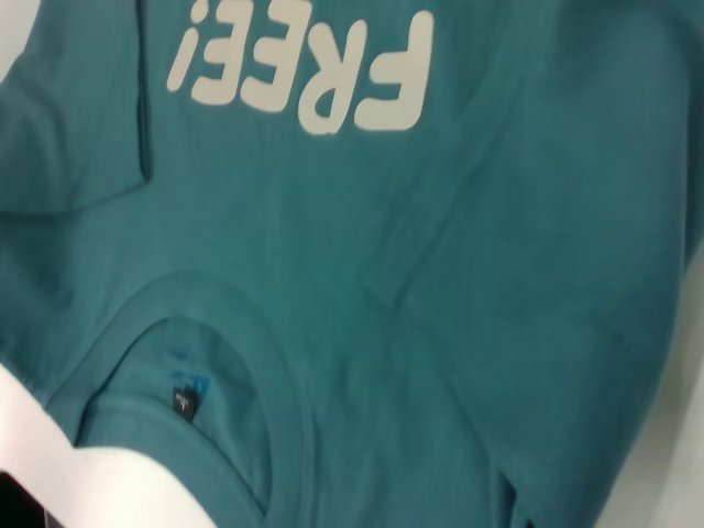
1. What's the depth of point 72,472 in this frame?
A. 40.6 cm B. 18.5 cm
A
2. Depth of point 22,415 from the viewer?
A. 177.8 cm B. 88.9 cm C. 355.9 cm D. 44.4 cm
D
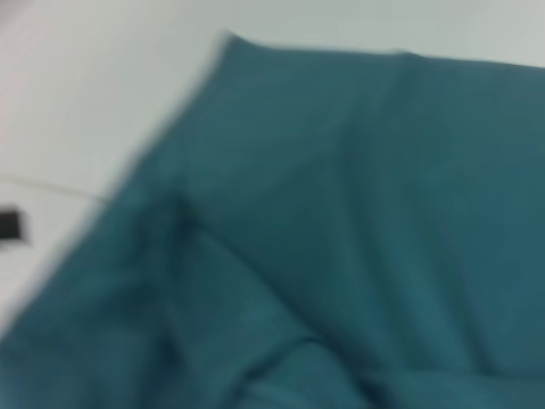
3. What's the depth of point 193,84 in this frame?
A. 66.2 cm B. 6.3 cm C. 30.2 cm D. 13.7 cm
A
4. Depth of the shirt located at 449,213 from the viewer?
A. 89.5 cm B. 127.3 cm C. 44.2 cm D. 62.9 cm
C
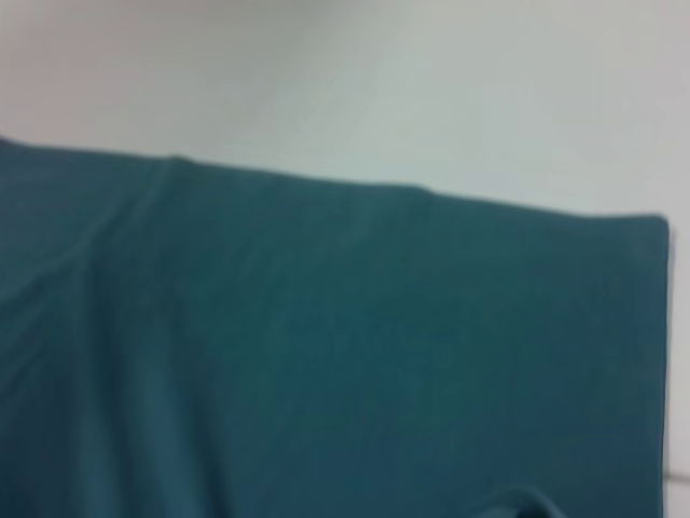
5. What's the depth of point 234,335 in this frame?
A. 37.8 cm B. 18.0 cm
A
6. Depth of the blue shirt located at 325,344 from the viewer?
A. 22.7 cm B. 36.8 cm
B
